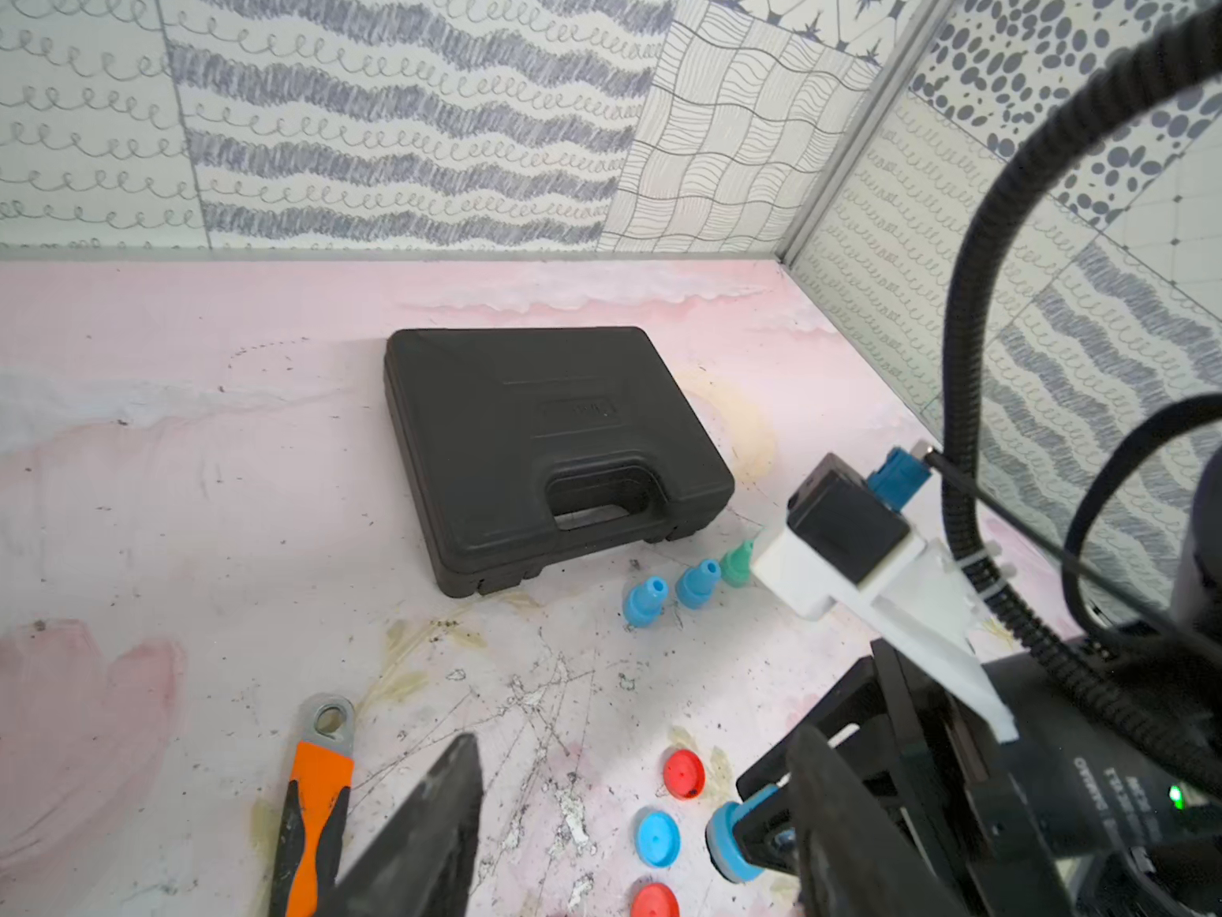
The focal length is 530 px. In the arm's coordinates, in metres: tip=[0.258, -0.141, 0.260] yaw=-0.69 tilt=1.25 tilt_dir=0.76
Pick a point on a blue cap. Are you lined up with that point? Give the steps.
Blue cap: pixel (659, 830)
Going straight down, the gripper lands at: (471, 913)
Offset right in the picture ~ 0.102 m
Offset up in the picture ~ 0.039 m
Picture right, in the arm's axes = (cos(yaw), sin(yaw)) = (cos(-0.69), sin(-0.69)) = (0.771, -0.637)
Picture up, in the arm's axes = (-sin(yaw), cos(yaw)) = (0.637, 0.771)
Move = offset right * picture right + offset up * picture up = 0.102 * (0.771, -0.637) + 0.039 * (0.637, 0.771) = (0.103, -0.035) m
New position = tip + move = (0.258, -0.141) + (0.103, -0.035) = (0.361, -0.176) m
Length of the move = sqrt(0.103**2 + (-0.035)**2) = 0.109 m
Lined up (within 0.02 m)? 0.109 >= 0.02, so no
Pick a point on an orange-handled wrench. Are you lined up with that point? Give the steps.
Orange-handled wrench: pixel (312, 823)
Going straight down, the gripper lands at: (471, 913)
Offset right in the picture ~ -0.081 m
Offset up in the picture ~ 0.028 m
Picture right, in the arm's axes = (cos(yaw), sin(yaw)) = (cos(-0.69), sin(-0.69)) = (0.771, -0.637)
Picture up, in the arm's axes = (-sin(yaw), cos(yaw)) = (0.637, 0.771)
Move = offset right * picture right + offset up * picture up = -0.081 * (0.771, -0.637) + 0.028 * (0.637, 0.771) = (-0.045, 0.073) m
New position = tip + move = (0.258, -0.141) + (-0.045, 0.073) = (0.213, -0.068) m
Length of the move = sqrt((-0.045)**2 + 0.073**2) = 0.086 m
Lined up (within 0.02 m)? 0.086 >= 0.02, so no
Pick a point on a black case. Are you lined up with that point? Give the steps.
Black case: pixel (544, 422)
Going straight down, the gripper lands at: (471, 913)
Offset right in the picture ~ -0.010 m (measured in the arm's xy plane; from this camera angle, the point appears right of the landing spot)
Offset up in the picture ~ 0.255 m
Picture right, in the arm's axes = (cos(yaw), sin(yaw)) = (cos(-0.69), sin(-0.69)) = (0.771, -0.637)
Picture up, in the arm's axes = (-sin(yaw), cos(yaw)) = (0.637, 0.771)
Move = offset right * picture right + offset up * picture up = -0.010 * (0.771, -0.637) + 0.255 * (0.637, 0.771) = (0.155, 0.203) m
New position = tip + move = (0.258, -0.141) + (0.155, 0.203) = (0.413, 0.062) m
Length of the move = sqrt(0.155**2 + 0.203**2) = 0.255 m
Lined up (within 0.02 m)? 0.255 >= 0.02, so no
